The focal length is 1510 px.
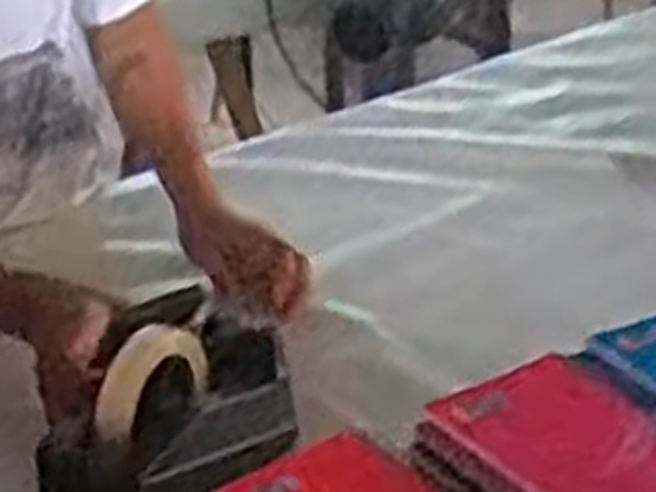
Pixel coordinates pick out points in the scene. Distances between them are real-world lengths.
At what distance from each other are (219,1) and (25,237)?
3.306 feet

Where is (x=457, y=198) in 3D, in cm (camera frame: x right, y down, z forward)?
(11.7, -4.2, 138.1)

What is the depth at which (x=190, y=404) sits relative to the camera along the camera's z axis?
92.5cm

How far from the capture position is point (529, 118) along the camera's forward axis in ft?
4.863

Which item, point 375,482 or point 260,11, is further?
point 260,11

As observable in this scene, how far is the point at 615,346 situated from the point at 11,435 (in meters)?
0.436

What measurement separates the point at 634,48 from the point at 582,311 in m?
0.605

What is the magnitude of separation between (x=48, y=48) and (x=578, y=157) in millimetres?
489

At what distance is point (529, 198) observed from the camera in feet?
4.350

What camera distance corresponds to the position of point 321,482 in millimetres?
625

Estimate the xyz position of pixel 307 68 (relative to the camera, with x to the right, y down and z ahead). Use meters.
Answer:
(-0.030, -0.249, 2.140)

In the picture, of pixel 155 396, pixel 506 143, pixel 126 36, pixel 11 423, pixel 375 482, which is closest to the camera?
pixel 375 482

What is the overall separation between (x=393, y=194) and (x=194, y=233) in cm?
28.5

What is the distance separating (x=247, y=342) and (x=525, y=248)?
35.7 centimetres

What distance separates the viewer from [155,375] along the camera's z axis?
89.8cm

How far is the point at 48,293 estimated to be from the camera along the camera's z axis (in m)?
1.007

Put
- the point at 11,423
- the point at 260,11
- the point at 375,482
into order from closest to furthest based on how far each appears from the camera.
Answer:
the point at 375,482 < the point at 11,423 < the point at 260,11

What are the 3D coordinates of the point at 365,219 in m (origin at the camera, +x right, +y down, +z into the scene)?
(0.033, -0.024, 1.394)

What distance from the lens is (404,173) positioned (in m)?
1.416

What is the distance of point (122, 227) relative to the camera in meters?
1.286

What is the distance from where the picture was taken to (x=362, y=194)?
140.3 cm

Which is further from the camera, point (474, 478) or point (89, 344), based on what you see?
point (89, 344)

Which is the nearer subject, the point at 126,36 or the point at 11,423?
the point at 11,423
